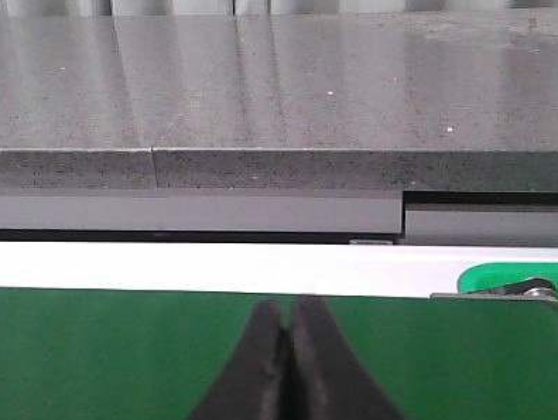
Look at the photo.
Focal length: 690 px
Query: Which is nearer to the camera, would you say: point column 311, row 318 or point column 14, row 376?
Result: point column 311, row 318
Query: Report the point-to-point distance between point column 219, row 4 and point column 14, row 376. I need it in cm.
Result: 87.7 cm
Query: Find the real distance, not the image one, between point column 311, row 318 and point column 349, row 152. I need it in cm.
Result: 49.8 cm
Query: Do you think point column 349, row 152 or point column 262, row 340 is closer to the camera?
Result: point column 262, row 340
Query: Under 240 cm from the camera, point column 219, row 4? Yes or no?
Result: yes
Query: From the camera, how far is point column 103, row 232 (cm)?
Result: 66.6 cm
